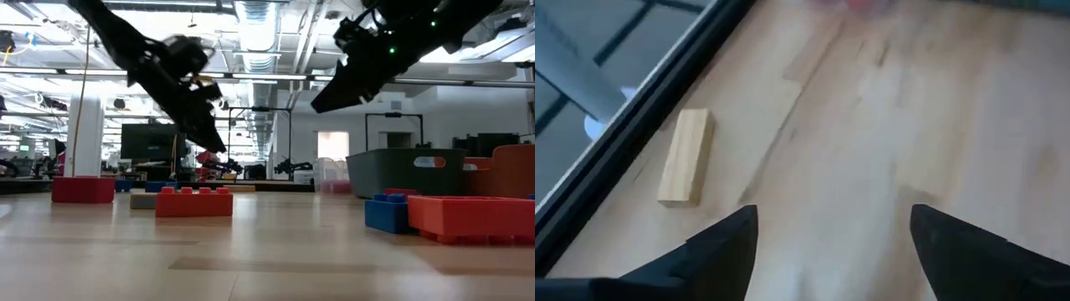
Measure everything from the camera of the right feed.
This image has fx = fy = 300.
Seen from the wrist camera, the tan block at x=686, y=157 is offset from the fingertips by 9.8 centimetres left.
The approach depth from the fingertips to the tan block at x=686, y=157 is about 10.9 centimetres.
